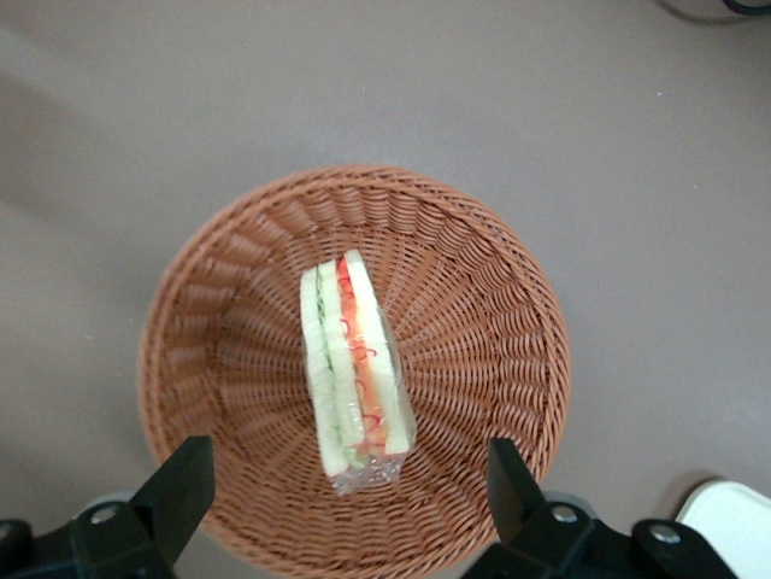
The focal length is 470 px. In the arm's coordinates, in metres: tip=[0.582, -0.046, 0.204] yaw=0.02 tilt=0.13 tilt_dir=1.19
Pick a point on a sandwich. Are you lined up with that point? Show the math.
Sandwich: at (352, 363)
Spot straight below the gripper: (357, 382)
Offset right in the image: about -0.003 m
Offset up in the image: about 0.009 m
Image right, in the arm's axes = (cos(yaw), sin(yaw)) = (cos(0.02), sin(0.02)) = (1.000, 0.020)
Image up, in the arm's axes = (-sin(yaw), cos(yaw)) = (-0.020, 1.000)
Move = offset right * image right + offset up * image up = -0.003 * (1.000, 0.020) + 0.009 * (-0.020, 1.000) = (-0.003, 0.009) m
New position = tip + move = (0.582, -0.046) + (-0.003, 0.009) = (0.579, -0.037) m
Distance to move = sqrt((-0.003)^2 + 0.009^2) = 0.009 m
Lined up (within 0.02 m)? 0.009 < 0.02, so yes
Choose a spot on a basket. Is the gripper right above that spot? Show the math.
Basket: at (482, 302)
Spot straight below the gripper: (357, 382)
Offset right in the image: about 0.096 m
Offset up in the image: about 0.037 m
Image right, in the arm's axes = (cos(yaw), sin(yaw)) = (cos(0.02), sin(0.02)) = (1.000, 0.020)
Image up, in the arm's axes = (-sin(yaw), cos(yaw)) = (-0.020, 1.000)
Move = offset right * image right + offset up * image up = 0.096 * (1.000, 0.020) + 0.037 * (-0.020, 1.000) = (0.095, 0.039) m
New position = tip + move = (0.582, -0.046) + (0.095, 0.039) = (0.677, -0.007) m
Distance to move = sqrt(0.095^2 + 0.039^2) = 0.103 m
Lined up (within 0.02 m)? 0.103 >= 0.02, so no
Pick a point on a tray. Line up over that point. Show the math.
Tray: at (736, 524)
Spot straight below the gripper: (357, 382)
Offset right in the image: about 0.316 m
Offset up in the image: about -0.154 m
Image right, in the arm's axes = (cos(yaw), sin(yaw)) = (cos(0.02), sin(0.02)) = (1.000, 0.020)
Image up, in the arm's axes = (-sin(yaw), cos(yaw)) = (-0.020, 1.000)
Move = offset right * image right + offset up * image up = 0.316 * (1.000, 0.020) + (-0.154) * (-0.020, 1.000) = (0.319, -0.148) m
New position = tip + move = (0.582, -0.046) + (0.319, -0.148) = (0.901, -0.194) m
Distance to move = sqrt(0.319^2 + (-0.148)^2) = 0.352 m
Lined up before moving (within 0.02 m)? 0.352 >= 0.02, so no
